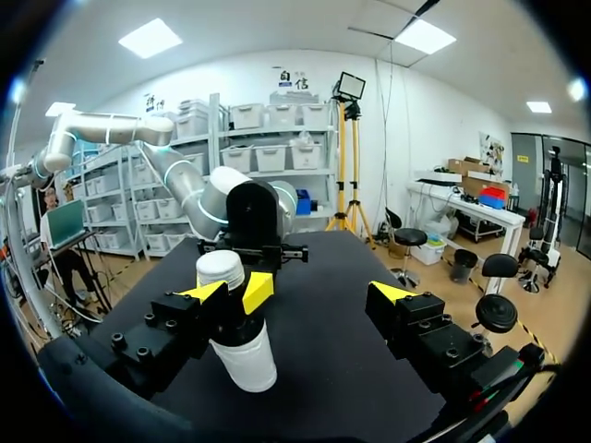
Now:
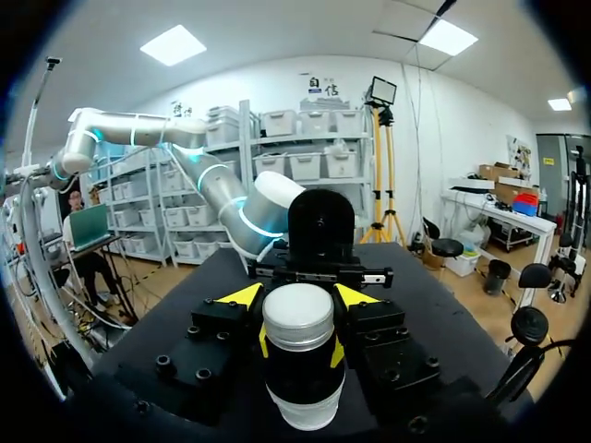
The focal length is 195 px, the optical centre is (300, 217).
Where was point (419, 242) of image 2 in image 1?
[385, 231]
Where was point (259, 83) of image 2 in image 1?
[230, 76]
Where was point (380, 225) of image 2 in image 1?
[344, 215]
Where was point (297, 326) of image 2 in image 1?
[209, 272]
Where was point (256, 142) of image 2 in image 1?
[224, 135]
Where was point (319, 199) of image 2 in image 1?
[247, 190]
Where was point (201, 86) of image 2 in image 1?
[175, 78]
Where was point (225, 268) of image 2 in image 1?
[190, 254]
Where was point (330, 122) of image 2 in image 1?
[297, 115]
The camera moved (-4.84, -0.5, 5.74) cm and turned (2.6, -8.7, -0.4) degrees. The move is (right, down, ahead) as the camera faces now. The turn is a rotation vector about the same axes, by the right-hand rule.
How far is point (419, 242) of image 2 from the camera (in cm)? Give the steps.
Match in image 1: (385, 231)
Lens distortion: too large to triangulate
Depth by eye ≈ 221.0 cm
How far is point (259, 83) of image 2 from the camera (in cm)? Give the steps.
Match in image 1: (230, 76)
Lens distortion: too large to triangulate
Depth by eye ≈ 198.4 cm
